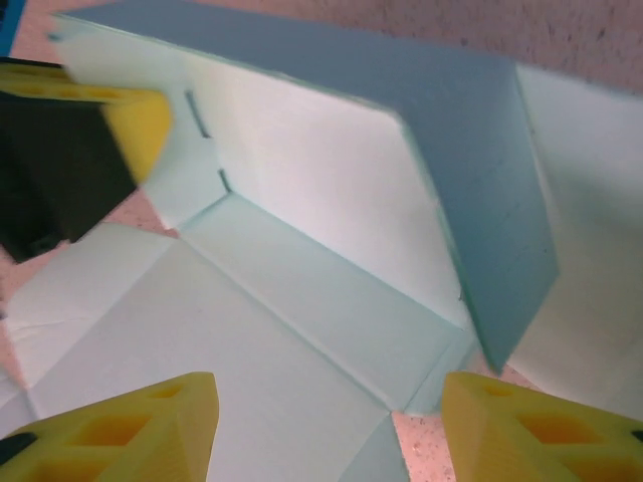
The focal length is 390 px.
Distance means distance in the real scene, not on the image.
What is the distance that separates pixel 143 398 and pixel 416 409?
0.100m

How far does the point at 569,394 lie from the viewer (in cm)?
19.1

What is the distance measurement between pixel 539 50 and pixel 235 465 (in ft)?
0.857

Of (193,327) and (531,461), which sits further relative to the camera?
(193,327)

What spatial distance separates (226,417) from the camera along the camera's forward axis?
0.503ft

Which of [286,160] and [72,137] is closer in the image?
[72,137]

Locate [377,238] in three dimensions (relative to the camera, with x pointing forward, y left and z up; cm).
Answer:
(15.7, -2.2, 0.3)

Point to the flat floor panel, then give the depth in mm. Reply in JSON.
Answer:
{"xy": [251, 341], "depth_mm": 169}

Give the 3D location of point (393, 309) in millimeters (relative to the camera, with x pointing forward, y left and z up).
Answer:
(166, -30, -27)

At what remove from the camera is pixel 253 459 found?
14.3cm

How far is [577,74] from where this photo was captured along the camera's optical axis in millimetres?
214

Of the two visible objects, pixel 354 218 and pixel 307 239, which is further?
pixel 307 239

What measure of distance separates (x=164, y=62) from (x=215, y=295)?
0.104m

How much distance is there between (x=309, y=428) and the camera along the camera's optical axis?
0.145 metres

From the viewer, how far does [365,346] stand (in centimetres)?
15.8

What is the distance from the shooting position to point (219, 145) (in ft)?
0.633

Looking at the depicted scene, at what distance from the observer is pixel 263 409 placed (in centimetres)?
15.2

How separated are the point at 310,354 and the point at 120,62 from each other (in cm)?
14.1
